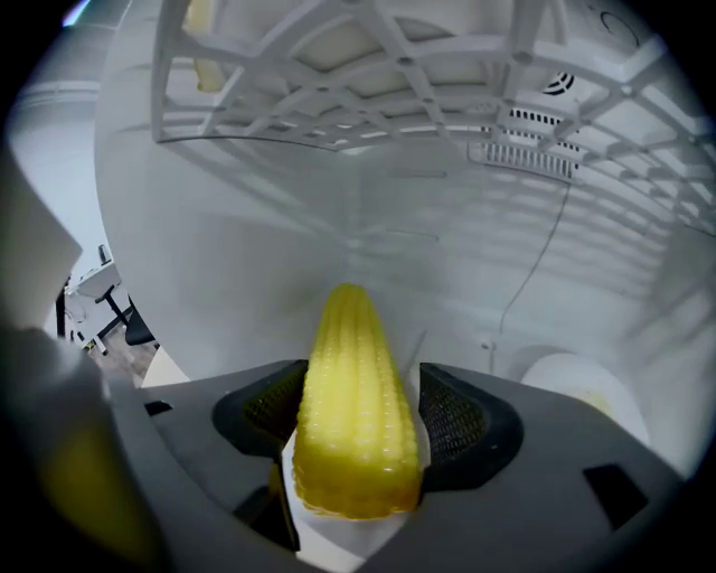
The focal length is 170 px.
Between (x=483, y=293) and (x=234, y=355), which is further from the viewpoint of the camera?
(x=483, y=293)

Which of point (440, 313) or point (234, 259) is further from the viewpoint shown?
point (440, 313)

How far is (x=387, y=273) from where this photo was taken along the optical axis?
0.167 meters

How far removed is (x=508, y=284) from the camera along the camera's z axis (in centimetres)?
11.4

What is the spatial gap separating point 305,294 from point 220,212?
0.092m

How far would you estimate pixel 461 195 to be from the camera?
114 millimetres

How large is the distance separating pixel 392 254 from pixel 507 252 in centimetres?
10.0

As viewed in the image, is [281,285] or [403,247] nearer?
[281,285]

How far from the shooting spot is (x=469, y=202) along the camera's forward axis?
0.112 m

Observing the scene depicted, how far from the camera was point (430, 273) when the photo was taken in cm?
14.8

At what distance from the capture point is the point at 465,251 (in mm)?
125

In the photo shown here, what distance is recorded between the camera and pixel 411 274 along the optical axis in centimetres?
15.8

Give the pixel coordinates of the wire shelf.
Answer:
(369, 63)

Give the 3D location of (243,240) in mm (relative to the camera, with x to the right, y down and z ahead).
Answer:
(-77, -28, 97)

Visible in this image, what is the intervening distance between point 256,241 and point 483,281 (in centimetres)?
18.0

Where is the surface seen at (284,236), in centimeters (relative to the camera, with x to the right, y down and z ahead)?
(-5.8, -3.5, 12.2)

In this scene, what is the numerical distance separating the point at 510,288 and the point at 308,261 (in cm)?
17.6

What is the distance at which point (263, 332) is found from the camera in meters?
0.115
